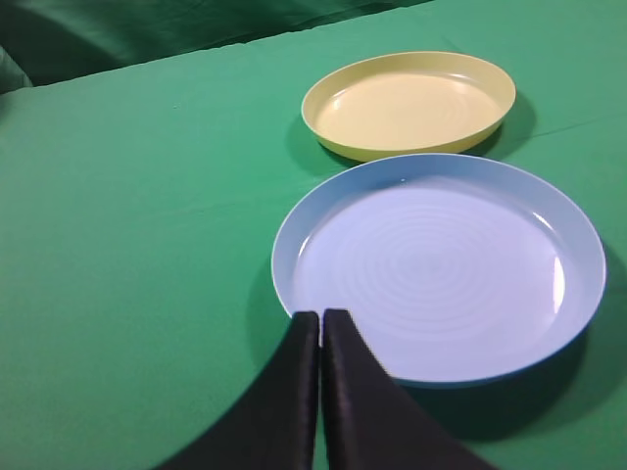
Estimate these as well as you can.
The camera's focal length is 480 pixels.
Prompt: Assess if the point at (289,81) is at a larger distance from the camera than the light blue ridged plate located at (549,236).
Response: Yes.

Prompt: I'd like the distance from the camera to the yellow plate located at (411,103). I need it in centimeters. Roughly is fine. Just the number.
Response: 49

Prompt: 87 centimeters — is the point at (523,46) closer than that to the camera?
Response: Yes.

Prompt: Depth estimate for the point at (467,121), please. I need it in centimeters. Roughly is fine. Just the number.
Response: 45

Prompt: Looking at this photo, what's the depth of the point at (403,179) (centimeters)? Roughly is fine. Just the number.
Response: 38

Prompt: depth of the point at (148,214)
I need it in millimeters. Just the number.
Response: 412

